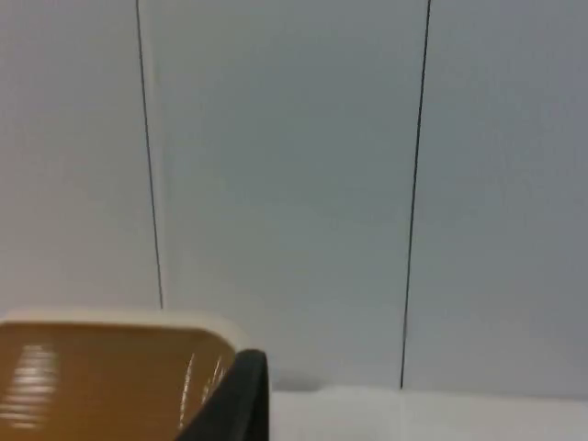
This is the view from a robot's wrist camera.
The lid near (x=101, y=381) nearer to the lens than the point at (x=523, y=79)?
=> Yes
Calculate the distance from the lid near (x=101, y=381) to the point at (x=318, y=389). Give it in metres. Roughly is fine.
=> 0.43 metres
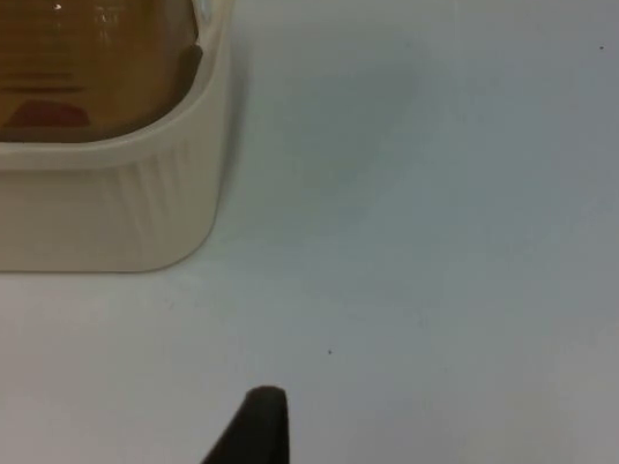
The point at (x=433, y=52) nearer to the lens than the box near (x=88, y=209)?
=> No
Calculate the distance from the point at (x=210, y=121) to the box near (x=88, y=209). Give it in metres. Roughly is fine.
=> 0.09 metres
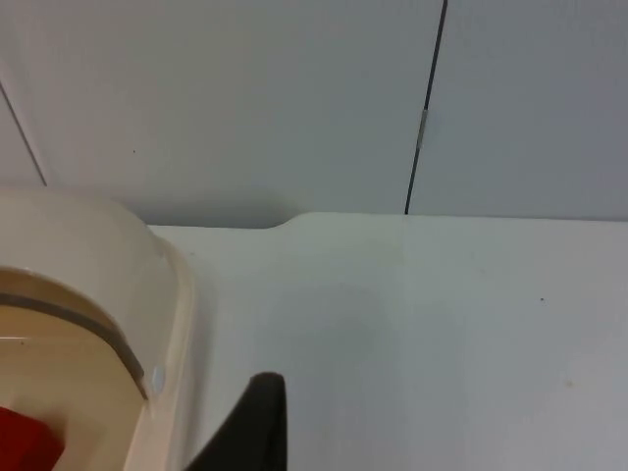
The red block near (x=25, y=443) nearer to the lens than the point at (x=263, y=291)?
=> Yes
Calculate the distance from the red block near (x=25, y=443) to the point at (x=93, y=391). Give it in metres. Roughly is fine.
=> 0.09 metres
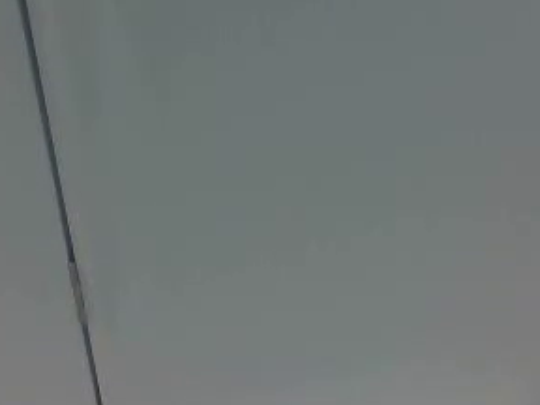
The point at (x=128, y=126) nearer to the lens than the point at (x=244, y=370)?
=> Yes
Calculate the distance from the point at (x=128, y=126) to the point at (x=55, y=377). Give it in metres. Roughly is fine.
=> 0.20 metres
